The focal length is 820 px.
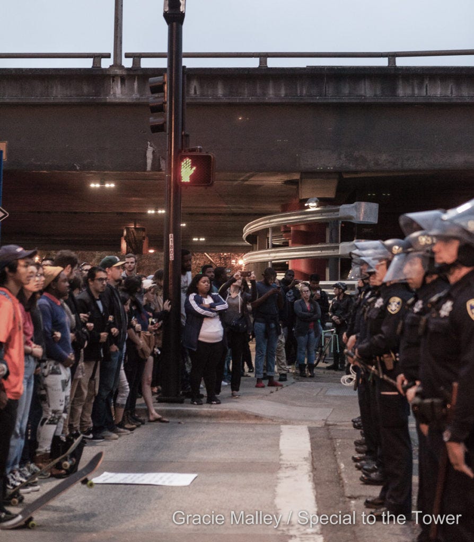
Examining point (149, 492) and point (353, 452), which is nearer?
point (149, 492)

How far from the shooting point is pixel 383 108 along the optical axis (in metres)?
17.9

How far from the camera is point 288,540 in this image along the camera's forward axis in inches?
221

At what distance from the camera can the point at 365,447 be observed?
853cm

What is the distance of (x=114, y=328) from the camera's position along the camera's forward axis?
30.9 feet

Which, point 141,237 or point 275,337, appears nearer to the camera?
point 275,337

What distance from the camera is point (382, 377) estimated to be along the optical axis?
6254 mm

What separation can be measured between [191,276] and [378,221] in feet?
36.3

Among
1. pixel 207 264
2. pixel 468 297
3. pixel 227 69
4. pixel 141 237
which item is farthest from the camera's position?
pixel 141 237

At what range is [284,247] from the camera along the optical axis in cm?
2022

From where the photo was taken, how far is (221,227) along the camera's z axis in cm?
3288

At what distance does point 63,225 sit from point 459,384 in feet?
98.6

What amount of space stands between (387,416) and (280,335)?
9.42 metres

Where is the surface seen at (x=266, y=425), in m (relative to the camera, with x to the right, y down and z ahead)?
(0.39, 2.04, 10.81)

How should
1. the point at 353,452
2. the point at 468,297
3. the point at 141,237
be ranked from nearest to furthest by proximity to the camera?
the point at 468,297 → the point at 353,452 → the point at 141,237

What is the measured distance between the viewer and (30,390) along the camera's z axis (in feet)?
22.6

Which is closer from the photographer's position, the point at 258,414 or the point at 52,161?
the point at 258,414

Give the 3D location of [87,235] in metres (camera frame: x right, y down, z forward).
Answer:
(-6.77, -1.60, 37.12)

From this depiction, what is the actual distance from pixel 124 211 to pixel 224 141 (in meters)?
10.6

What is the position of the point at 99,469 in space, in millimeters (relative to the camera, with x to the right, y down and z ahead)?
(-1323, 1922, 7906)

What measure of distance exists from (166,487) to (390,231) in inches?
681

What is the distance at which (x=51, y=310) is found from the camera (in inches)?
308

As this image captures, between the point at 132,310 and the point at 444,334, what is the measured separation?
6.71 m
